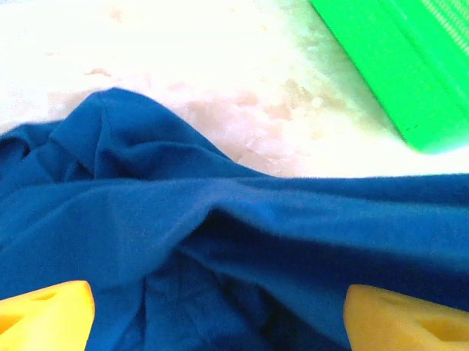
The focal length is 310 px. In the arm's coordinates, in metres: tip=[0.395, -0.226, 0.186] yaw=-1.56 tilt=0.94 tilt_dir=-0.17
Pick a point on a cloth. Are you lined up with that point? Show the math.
Cloth: pixel (218, 264)
Spot straight below the gripper: (165, 324)
Gap right in the image ≈ 0.010 m
Gap up in the image ≈ 0.020 m
Image right, in the arm's axes = (cos(yaw), sin(yaw)) = (cos(-1.56), sin(-1.56)) = (0.011, -1.000)
Image up, in the arm's axes = (-sin(yaw), cos(yaw)) = (1.000, 0.011)
Move = gap right × image right + gap up × image up = 0.010 × (0.011, -1.000) + 0.020 × (1.000, 0.011) = (0.020, -0.010) m
New position = tip + move = (0.395, -0.226) + (0.020, -0.010) = (0.415, -0.236) m
Length of the move = √(0.020² + (-0.010)²) = 0.022 m
Lined up (within 0.02 m)? 0.022 ≥ 0.02, so no
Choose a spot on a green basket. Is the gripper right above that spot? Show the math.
Green basket: pixel (408, 46)
Spot straight below the gripper: (165, 324)
Gap right in the image ≈ 0.217 m
Gap up in the image ≈ 0.262 m
Image right, in the arm's axes = (cos(yaw), sin(yaw)) = (cos(-1.56), sin(-1.56)) = (0.011, -1.000)
Image up, in the arm's axes = (-sin(yaw), cos(yaw)) = (1.000, 0.011)
Move = gap right × image right + gap up × image up = 0.217 × (0.011, -1.000) + 0.262 × (1.000, 0.011) = (0.264, -0.214) m
New position = tip + move = (0.395, -0.226) + (0.264, -0.214) = (0.659, -0.440) m
Length of the move = √(0.264² + (-0.214)²) = 0.340 m
Lined up (within 0.02 m)? 0.340 ≥ 0.02, so no
